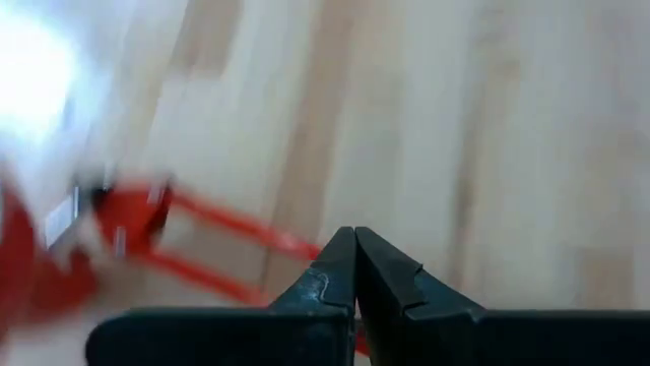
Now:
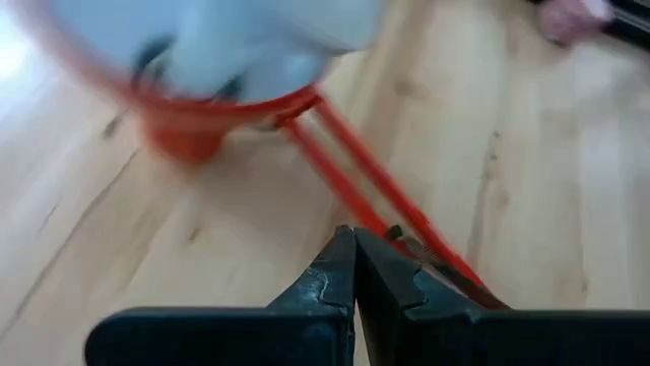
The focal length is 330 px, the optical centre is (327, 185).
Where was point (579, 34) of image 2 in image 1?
out of view
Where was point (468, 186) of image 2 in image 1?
[447, 70]
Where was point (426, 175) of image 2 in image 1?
[389, 72]
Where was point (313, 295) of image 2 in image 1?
on the gripper
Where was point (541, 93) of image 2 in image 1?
out of view
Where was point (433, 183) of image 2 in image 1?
[399, 79]
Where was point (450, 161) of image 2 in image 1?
[420, 45]
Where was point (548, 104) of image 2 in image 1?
out of view
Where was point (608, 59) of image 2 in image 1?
out of view
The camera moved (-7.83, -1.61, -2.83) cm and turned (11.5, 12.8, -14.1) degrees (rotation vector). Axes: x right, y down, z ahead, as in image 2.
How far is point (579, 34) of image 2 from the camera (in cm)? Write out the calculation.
Match in image 1: out of view, so can't triangulate
Depth ≈ 36.6 cm
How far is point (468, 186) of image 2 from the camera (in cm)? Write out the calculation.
Match in image 1: (447, 70)
Lens distortion: small
Without the rotation = (447, 70) rotated by (-11.5, -12.8, 14.1) degrees = (380, 165)
Disparity in x = 380 − 468 = -88 px
Pixels from centre = 380 − 327 = 53 px
Depth = (focal length × move right − pixels from centre × move ahead) ÷ disparity = (330 × (-7.83) − 53 × (-2.83)) ÷ (-88) = (-2583.9 − (-149.99)) ÷ (-88) = -2433.91 ÷ (-88) = 27.7 cm
